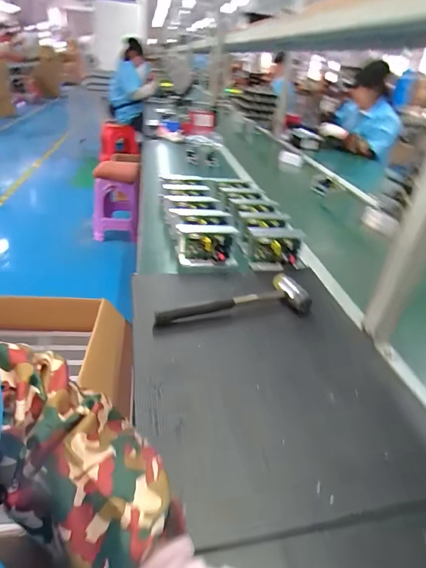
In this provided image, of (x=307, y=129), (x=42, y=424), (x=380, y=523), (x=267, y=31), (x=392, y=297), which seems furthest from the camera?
(x=307, y=129)

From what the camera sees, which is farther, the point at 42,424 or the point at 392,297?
the point at 392,297

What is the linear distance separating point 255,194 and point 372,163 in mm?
1398

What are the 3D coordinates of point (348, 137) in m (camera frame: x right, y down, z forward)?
(0.797, -0.865, 2.049)

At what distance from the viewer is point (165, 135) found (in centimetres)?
197.4

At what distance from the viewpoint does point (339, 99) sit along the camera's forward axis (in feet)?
7.46

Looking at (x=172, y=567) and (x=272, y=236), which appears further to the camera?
(x=272, y=236)

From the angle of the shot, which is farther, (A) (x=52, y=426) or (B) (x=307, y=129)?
(B) (x=307, y=129)

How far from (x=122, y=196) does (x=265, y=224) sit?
5.733 ft

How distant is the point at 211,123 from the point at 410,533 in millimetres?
1850

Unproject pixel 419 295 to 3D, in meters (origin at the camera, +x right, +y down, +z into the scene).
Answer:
(0.490, 0.027, 0.829)

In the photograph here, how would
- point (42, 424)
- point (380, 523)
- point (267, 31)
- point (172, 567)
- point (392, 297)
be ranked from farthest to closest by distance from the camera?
point (267, 31) > point (392, 297) > point (380, 523) > point (42, 424) > point (172, 567)

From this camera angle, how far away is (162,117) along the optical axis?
87.19 inches

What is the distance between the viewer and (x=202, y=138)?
6.482ft

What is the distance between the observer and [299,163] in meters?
1.71

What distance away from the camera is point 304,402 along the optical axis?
1.704ft

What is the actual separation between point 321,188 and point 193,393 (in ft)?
3.80

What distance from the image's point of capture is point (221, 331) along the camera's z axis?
0.61m

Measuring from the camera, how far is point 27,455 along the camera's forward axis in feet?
0.92

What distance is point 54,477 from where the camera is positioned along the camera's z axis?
0.27 m

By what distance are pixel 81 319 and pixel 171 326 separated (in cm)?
37.4

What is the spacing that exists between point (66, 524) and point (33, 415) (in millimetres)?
86

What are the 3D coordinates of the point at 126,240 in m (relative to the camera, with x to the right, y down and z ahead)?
(-0.604, -0.305, 2.443)
